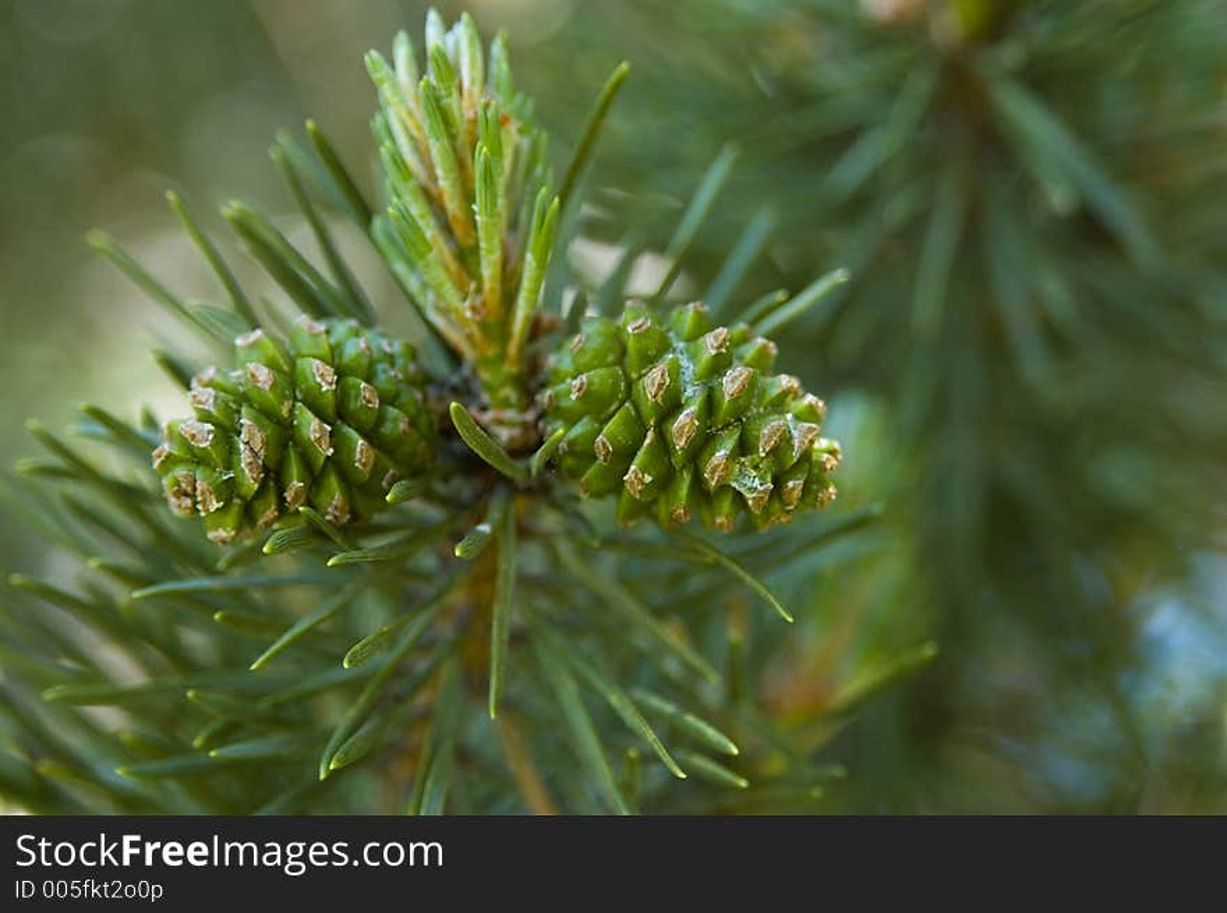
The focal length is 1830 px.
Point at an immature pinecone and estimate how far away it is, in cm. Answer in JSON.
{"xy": [686, 420], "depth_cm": 19.6}
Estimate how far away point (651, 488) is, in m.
0.20
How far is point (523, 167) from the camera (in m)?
0.22
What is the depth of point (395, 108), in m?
0.21
